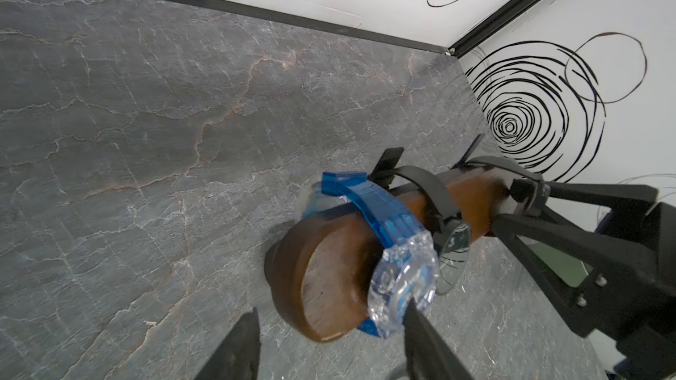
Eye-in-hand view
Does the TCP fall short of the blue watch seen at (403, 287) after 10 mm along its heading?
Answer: yes
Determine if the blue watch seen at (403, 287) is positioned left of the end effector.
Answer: no
